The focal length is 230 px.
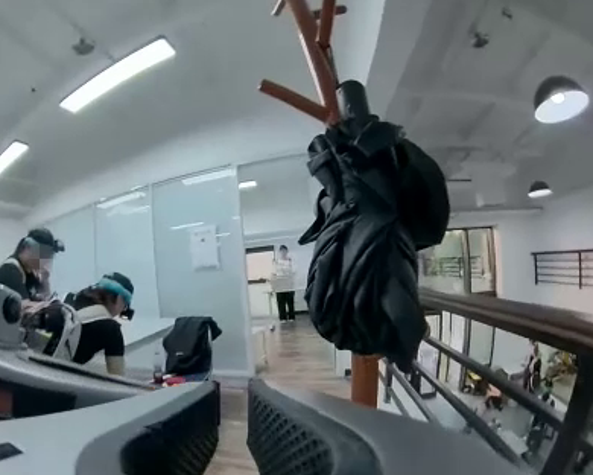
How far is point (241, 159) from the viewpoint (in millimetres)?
2704

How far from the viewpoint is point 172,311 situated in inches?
97.17

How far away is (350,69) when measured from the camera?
5.251 feet

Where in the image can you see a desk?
(143, 329)

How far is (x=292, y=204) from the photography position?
13.333 ft

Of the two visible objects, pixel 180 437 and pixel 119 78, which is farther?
pixel 119 78

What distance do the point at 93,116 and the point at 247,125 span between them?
7.022 feet

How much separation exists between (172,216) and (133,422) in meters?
2.947

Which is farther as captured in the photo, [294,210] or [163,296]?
[294,210]

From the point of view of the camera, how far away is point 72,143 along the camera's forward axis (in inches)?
93.05

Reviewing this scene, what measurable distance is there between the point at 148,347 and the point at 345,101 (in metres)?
2.396

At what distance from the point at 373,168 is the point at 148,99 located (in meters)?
3.298

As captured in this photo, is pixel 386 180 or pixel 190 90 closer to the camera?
pixel 386 180

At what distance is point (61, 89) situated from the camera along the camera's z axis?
1.676 m

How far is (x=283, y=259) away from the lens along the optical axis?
4376 mm

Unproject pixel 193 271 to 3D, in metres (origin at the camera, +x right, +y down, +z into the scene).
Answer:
(-1.213, 0.401, 2.533)

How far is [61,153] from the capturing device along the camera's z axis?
2415 mm

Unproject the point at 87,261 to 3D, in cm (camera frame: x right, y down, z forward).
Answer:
(-303.3, 27.7, 247.4)
